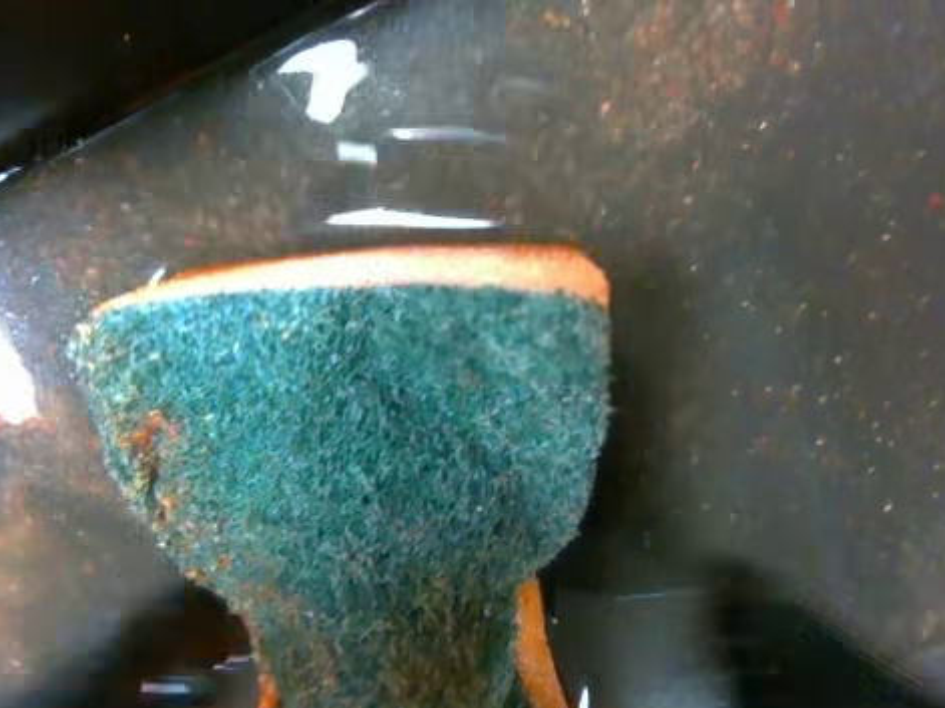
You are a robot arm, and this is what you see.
range to the sponge near (346, 400) from gripper tips: 0.040 metres
